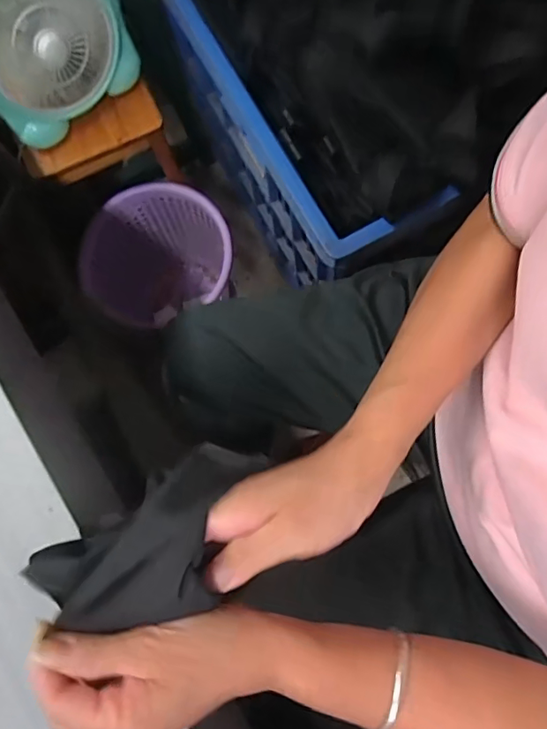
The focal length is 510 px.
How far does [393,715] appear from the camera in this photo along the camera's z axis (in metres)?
0.29

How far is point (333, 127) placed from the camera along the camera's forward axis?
2.175ft

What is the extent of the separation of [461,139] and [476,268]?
329mm

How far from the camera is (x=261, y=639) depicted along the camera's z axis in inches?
11.04

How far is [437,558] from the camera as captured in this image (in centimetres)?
43.6

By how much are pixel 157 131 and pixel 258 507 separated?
2.397 feet

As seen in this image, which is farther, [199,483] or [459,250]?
[459,250]

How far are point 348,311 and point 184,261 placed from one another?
0.76 m

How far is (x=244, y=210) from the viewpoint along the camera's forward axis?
4.021ft

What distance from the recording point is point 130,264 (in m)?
1.17

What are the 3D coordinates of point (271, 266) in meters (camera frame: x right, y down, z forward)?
(-0.004, -0.240, 1.267)

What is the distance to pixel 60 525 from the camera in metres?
0.40

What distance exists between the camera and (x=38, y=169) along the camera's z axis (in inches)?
32.04

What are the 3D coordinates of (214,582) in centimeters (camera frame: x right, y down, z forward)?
(-3.3, 12.3, 28.6)

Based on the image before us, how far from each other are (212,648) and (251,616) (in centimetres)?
2.7

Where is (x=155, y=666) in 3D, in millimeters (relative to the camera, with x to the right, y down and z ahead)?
(-61, 158, 263)

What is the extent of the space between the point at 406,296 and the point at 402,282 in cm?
1.5

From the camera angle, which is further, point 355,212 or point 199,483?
point 355,212

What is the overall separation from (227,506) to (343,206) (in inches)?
21.33

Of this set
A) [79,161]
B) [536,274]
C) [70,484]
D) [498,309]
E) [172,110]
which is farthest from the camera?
[172,110]

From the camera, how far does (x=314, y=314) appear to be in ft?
1.70

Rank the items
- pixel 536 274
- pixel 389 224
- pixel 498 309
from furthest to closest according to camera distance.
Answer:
pixel 389 224
pixel 498 309
pixel 536 274

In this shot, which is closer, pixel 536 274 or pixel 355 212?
pixel 536 274
